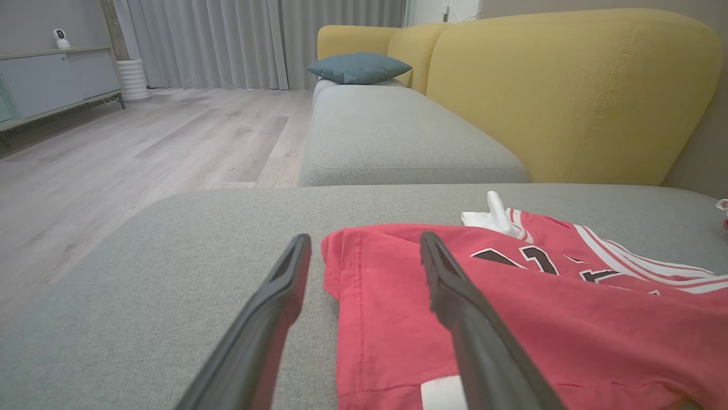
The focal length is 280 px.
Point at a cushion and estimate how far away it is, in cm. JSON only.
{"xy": [362, 67], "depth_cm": 156.2}
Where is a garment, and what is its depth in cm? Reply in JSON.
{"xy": [623, 340], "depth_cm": 18.0}
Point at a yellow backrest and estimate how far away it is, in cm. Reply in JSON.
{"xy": [582, 84], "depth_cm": 56.9}
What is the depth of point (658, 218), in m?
0.39
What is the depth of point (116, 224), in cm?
95.3
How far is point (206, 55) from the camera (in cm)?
315.1
